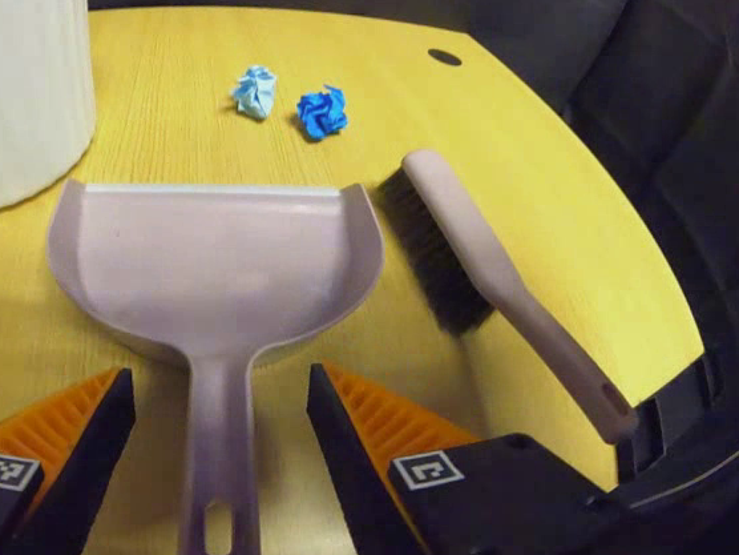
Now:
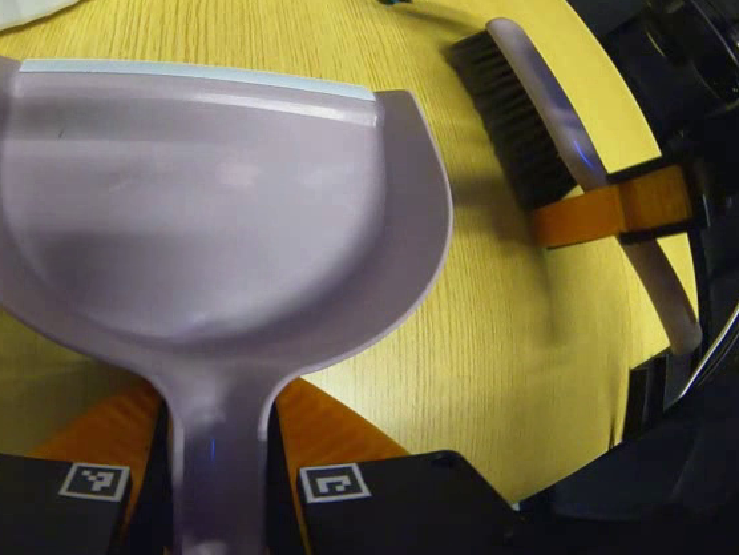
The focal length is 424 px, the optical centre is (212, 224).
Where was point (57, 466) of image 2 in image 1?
on the gripper
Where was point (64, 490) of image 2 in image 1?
on the gripper
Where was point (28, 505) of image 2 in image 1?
on the gripper
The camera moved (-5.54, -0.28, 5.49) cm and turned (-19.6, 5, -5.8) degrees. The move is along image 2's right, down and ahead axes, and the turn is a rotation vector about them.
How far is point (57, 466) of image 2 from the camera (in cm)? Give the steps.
Same point in image 1: it moves with the camera, so can't triangulate
Depth by eye ≈ 7.6 cm
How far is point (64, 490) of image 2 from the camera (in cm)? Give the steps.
Same point in image 1: it moves with the camera, so can't triangulate
Depth by eye ≈ 6.8 cm
